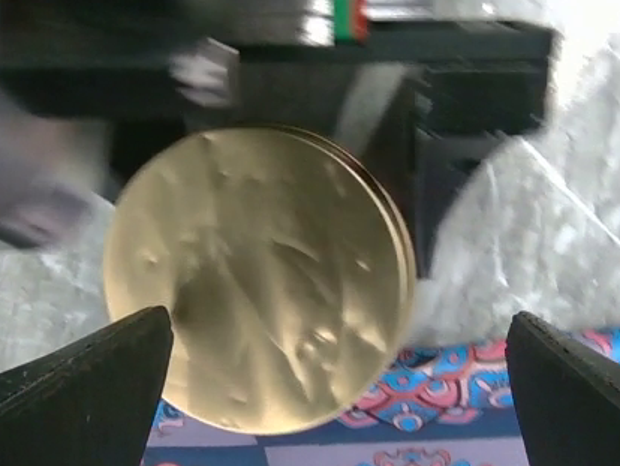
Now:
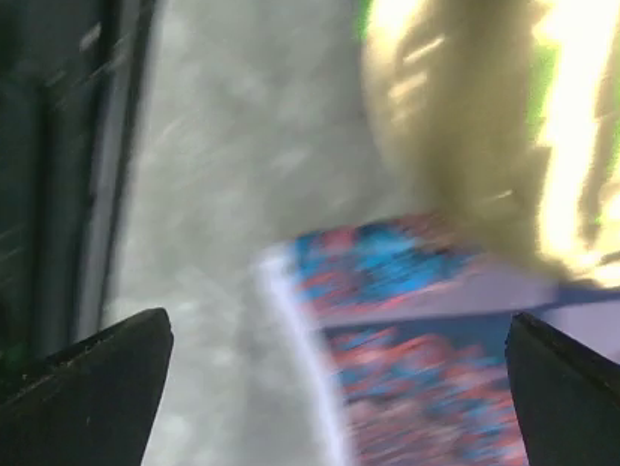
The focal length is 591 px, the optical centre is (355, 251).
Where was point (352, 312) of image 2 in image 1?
hidden
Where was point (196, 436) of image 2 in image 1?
out of view
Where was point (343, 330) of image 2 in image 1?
hidden
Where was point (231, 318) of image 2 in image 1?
hidden
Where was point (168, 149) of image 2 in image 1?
out of view
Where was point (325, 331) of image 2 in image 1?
hidden
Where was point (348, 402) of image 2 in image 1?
out of view
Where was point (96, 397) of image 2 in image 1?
on the gripper
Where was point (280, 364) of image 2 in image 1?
out of view
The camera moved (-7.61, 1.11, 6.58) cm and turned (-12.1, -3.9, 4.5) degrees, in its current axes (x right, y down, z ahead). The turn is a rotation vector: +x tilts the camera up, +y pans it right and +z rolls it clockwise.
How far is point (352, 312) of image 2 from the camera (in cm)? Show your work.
Match in image 1: hidden, so can't triangulate
Depth ≈ 18.6 cm
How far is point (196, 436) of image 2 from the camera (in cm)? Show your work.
Match in image 1: out of view, so can't triangulate
Depth ≈ 22.7 cm
